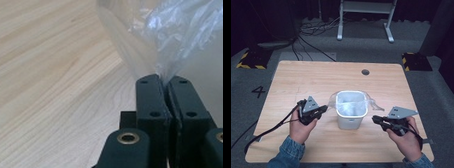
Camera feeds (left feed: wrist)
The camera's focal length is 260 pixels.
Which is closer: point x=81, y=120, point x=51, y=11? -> point x=81, y=120
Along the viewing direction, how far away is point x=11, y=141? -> 9.2 inches
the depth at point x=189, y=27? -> 4.1 inches
